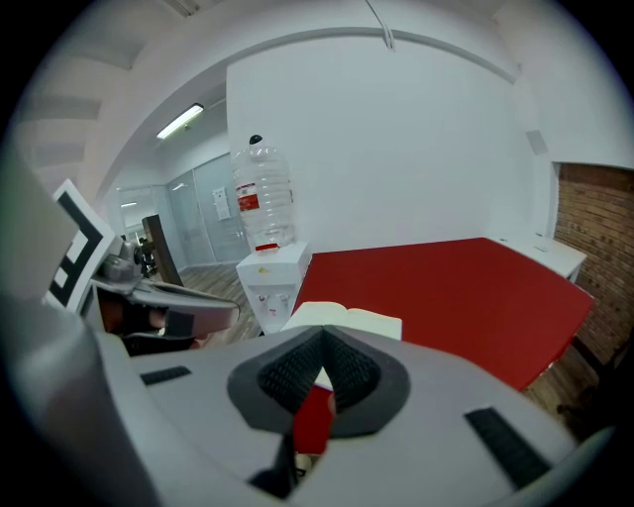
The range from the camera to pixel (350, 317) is 370 mm.
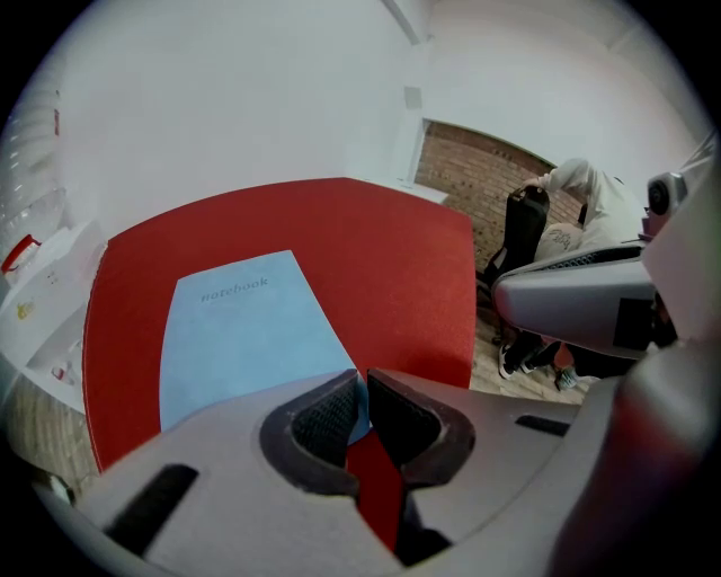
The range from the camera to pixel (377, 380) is 91 mm.
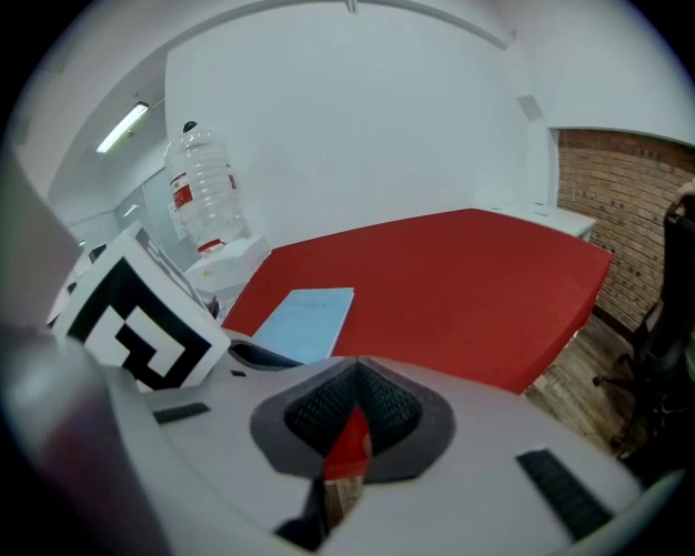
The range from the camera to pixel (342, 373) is 87 mm.
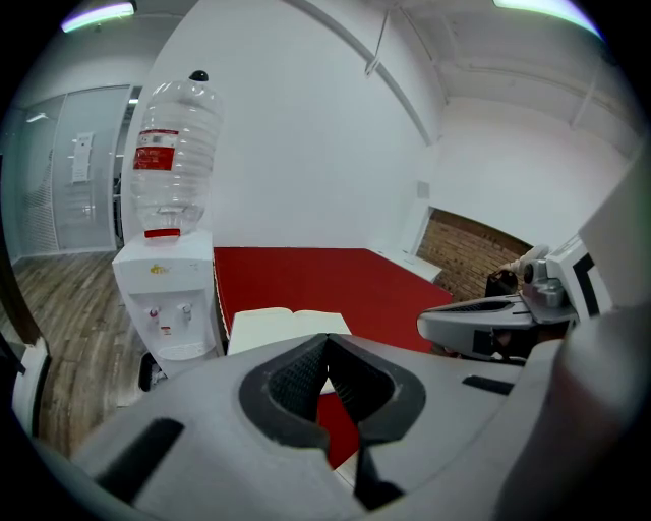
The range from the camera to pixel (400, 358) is 61 mm.
